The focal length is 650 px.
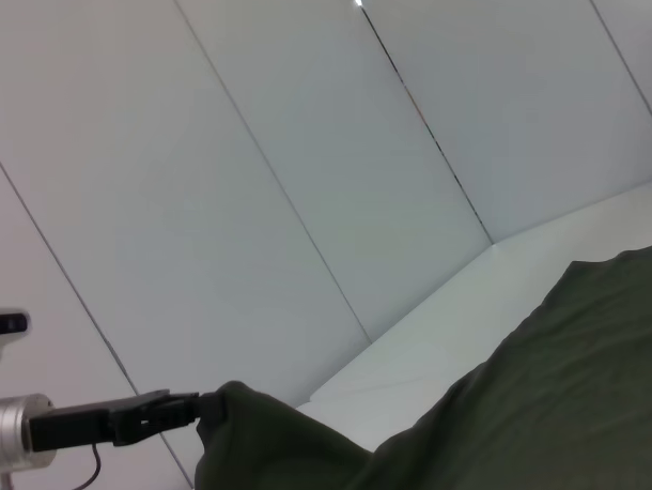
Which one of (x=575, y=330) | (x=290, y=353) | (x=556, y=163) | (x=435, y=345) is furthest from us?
(x=556, y=163)

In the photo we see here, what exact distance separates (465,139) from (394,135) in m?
0.138

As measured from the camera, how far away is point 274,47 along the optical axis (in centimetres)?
118.7

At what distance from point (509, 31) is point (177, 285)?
704mm

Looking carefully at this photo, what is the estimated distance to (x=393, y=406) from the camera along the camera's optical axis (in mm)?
730

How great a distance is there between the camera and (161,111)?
1037 mm

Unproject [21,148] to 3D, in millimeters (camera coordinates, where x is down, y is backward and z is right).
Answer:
(-134, -907, -421)

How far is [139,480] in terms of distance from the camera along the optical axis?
0.849 metres

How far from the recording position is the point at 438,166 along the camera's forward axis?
4.295 feet

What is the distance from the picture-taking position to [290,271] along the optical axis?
1073mm

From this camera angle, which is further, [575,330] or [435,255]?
[435,255]

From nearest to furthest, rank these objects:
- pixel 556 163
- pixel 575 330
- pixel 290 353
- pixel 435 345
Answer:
pixel 575 330, pixel 435 345, pixel 290 353, pixel 556 163

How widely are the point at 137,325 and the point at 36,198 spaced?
0.221 m

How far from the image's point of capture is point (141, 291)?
3.046 feet

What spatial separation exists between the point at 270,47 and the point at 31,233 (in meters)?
0.547

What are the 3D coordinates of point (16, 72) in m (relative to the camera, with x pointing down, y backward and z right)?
(-0.246, -0.933, -0.441)

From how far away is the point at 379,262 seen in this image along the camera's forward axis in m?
1.178

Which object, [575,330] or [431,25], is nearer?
[575,330]

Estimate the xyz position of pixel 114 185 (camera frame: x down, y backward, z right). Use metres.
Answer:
(-0.087, -0.958, -0.310)

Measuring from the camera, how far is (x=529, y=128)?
46.06 inches

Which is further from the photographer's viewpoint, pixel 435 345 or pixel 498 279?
pixel 498 279

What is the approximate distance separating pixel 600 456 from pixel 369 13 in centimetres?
108.8

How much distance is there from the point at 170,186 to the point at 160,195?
2.3 centimetres
